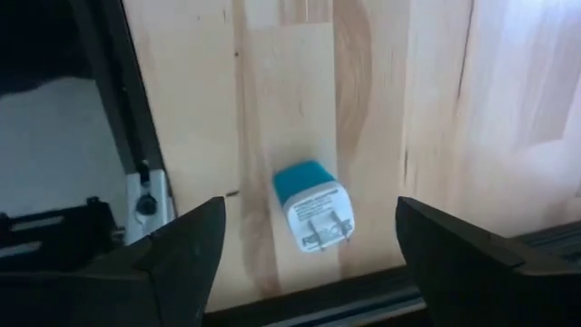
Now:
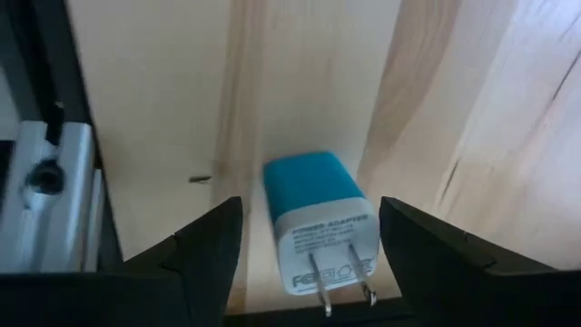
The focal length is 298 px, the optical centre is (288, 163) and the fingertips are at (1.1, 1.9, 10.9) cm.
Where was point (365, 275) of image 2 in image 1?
[348, 232]
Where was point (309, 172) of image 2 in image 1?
[301, 174]
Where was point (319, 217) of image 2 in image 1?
[308, 195]
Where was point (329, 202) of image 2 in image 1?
[313, 186]
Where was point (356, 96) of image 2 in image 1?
[322, 121]
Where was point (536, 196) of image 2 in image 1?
[478, 164]
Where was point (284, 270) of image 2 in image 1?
[295, 234]
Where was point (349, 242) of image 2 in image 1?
[331, 209]
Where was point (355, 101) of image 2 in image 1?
[322, 124]
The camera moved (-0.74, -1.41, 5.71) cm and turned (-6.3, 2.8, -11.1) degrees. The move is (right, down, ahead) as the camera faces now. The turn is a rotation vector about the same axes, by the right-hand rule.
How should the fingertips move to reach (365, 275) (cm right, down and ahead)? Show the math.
Same point in image 1: (348, 232)
Lens distortion: small
With the camera's turn undone = (348, 232) rotated by (6.3, -2.8, 11.1) degrees = (321, 207)
Shift in y = 207 − 275 = -68 px
Pixels from centre = 207 − 163 = 44 px
Depth = (focal length × move down − pixels from centre × move ahead) ÷ shift = (298 × (-1.41) − 44 × 5.71) ÷ (-68) = (-420.18 − 251.24) ÷ (-68) = -671.42 ÷ (-68) = 9.9 cm
Right of the camera = (x − centre x) × depth ÷ focal length = (365 − 288) × 9.9 ÷ 298 = 2.6 cm
Down from the camera = (y − centre y) × depth ÷ focal length = (275 − 163) × 9.9 ÷ 298 = 3.7 cm
Offset = (right, down, depth) − fingertips = (2.6, 3.7, 9.9) − (1.1, 1.9, 10.9) = (1.5, 1.8, -1.0) cm
Is that point where the fingertips would close? maybe
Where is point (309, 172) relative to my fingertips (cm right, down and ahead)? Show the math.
Same point in image 1: (301, 174)
Lens distortion: small
With the camera's turn undone = (301, 174) rotated by (6.3, -2.8, 11.1) degrees = (287, 142)
Shift in y = 142 − 172 = -30 px
Pixels from centre = 142 − 163 = -21 px
Depth = (focal length × move down − pixels from centre × move ahead) ÷ shift = (298 × (-1.41) − (-21) × 5.71) ÷ (-30) = (-420.18 − (-119.91)) ÷ (-30) = -300.27 ÷ (-30) = 10.0 cm
Right of the camera = (x − centre x) × depth ÷ focal length = (309 − 288) × 10.0 ÷ 298 = 0.7 cm
Down from the camera = (y − centre y) × depth ÷ focal length = (172 − 163) × 10.0 ÷ 298 = 0.3 cm
Offset = (right, down, depth) − fingertips = (0.7, 0.3, 10.0) − (1.1, 1.9, 10.9) = (-0.4, -1.6, -0.9) cm
Is that point where the fingertips would close? maybe
